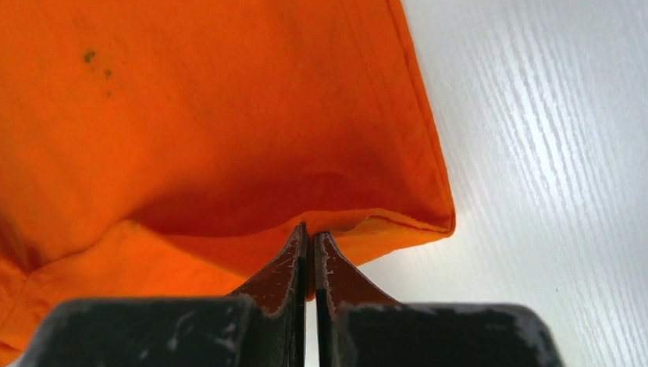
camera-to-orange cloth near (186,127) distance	23.8 cm
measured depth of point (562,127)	17.2 cm
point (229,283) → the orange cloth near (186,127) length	12.4 cm
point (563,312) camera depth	20.4 cm
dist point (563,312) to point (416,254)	9.3 cm
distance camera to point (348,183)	21.5 cm
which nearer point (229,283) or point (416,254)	point (416,254)
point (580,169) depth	17.6 cm
